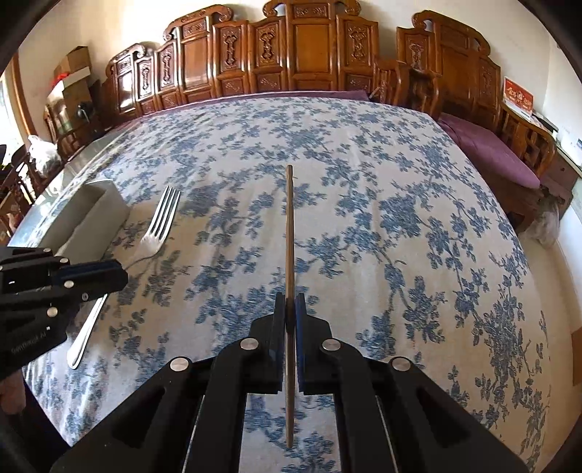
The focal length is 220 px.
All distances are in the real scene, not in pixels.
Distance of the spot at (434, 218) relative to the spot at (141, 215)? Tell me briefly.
Just about 14.2 in.
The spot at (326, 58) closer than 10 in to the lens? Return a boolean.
False
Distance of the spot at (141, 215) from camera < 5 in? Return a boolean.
False
